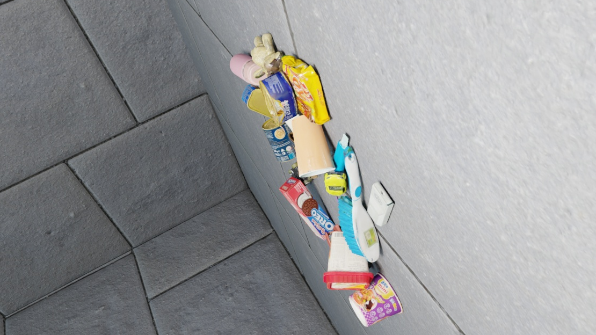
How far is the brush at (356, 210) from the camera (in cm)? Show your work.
Opposite edges: (344, 152), (374, 262)
Real size across the view ≈ 24.0 cm
Size in the image = √((374 - 344)² + (262 - 152)²) = 114 px
Focal length ≈ 490 px
Distance from the camera = focal length × real size / size in the image = 490 × 24.0 / 114 = 103.2 cm
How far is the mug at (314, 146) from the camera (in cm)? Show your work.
Opposite edges: (302, 114), (316, 175)
Real size across the view ≈ 13.2 cm
Size in the image = √((316 - 302)² + (175 - 114)²) = 63 px
Distance from the camera = focal length × real size / size in the image = 490 × 13.2 / 63 = 102.7 cm
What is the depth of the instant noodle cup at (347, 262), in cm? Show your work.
Opposite edges: (340, 230), (340, 290)
Real size across the view ≈ 14.3 cm
Size in the image = 290 - 230 = 60 px
Distance from the camera = focal length × real size / size in the image = 490 × 14.3 / 60 = 116.8 cm
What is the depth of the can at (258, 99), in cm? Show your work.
Opposite edges: (251, 84), (265, 116)
Real size across the view ≈ 9.1 cm
Size in the image = √((265 - 251)² + (116 - 84)²) = 35 px
Distance from the camera = focal length × real size / size in the image = 490 × 9.1 / 35 = 127.4 cm
